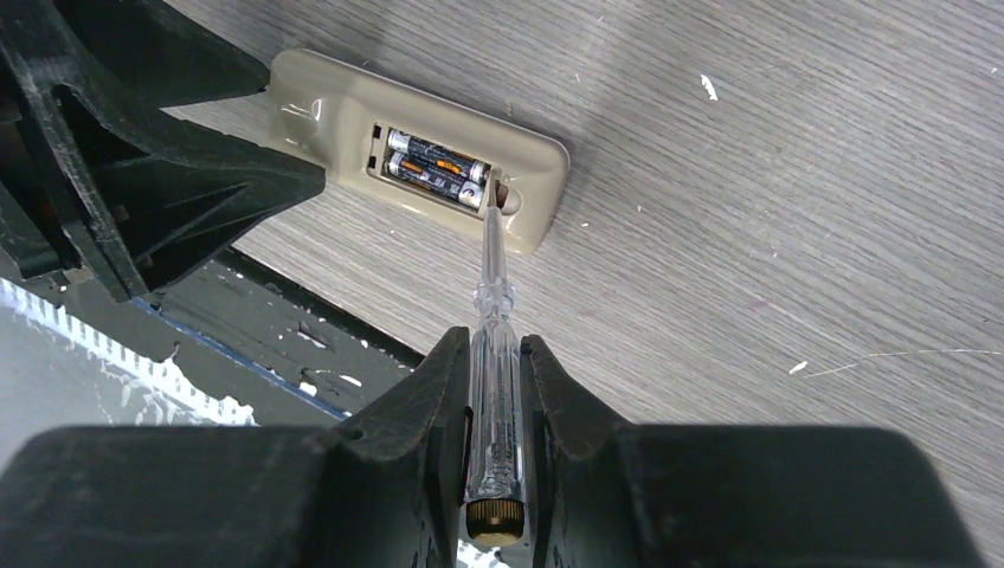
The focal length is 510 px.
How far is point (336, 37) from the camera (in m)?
0.22
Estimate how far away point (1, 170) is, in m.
0.13
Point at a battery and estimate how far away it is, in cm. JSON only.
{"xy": [419, 148], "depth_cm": 20.5}
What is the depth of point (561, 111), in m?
0.20
